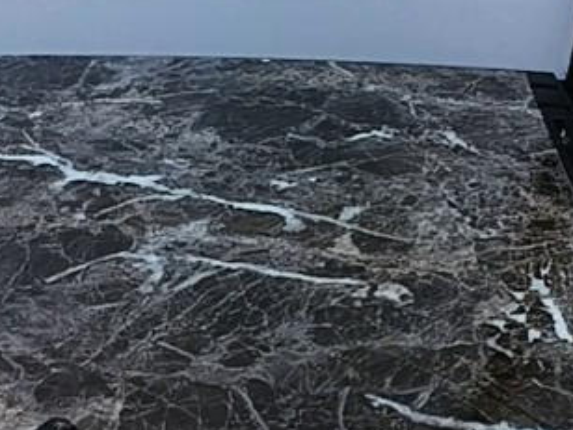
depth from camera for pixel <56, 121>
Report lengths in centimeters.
Around 39 cm.

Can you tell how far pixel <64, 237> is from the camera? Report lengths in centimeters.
Roughly 31 cm from the viewpoint.

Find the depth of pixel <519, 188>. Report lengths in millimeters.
Estimated at 331 mm.

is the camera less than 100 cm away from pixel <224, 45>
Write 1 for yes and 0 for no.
1

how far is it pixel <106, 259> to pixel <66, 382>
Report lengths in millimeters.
approx 71 mm

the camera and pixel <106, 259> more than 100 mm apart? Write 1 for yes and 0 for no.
1

